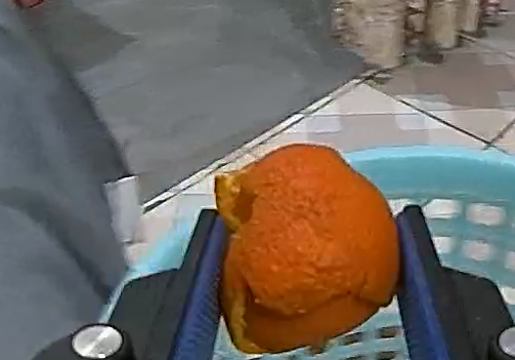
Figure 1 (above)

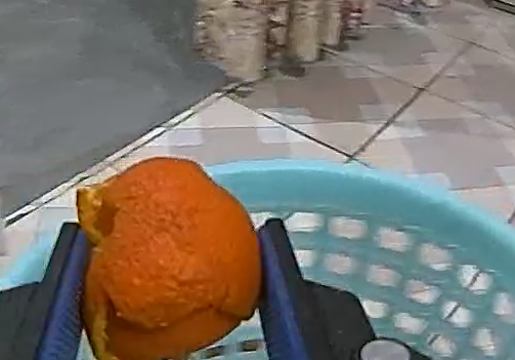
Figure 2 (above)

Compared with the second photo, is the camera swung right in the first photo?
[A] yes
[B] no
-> [B] no
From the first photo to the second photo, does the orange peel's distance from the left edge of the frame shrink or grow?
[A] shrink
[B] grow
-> [A] shrink
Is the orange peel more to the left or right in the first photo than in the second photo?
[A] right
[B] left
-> [A] right
